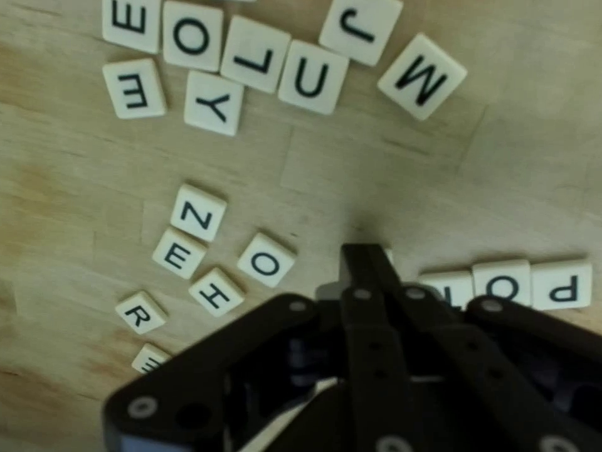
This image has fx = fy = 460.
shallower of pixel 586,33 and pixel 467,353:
pixel 467,353
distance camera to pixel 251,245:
17.9 cm
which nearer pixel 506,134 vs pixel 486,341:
pixel 486,341
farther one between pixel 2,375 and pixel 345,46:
pixel 2,375
